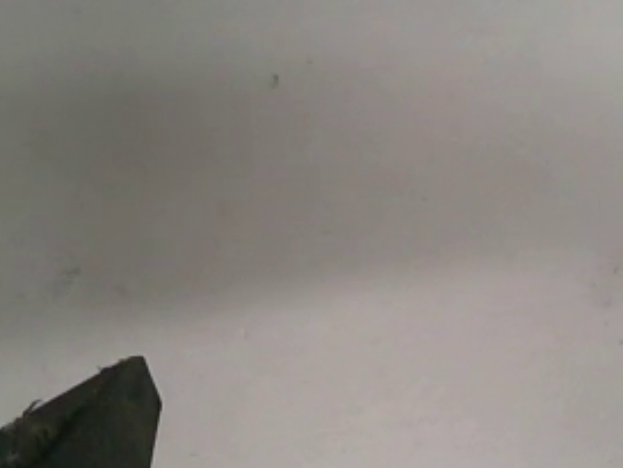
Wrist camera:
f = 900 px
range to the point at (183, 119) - 27 cm
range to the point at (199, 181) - 27 cm
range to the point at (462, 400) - 27 cm
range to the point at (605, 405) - 28 cm
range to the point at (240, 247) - 27 cm
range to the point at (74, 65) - 26 cm
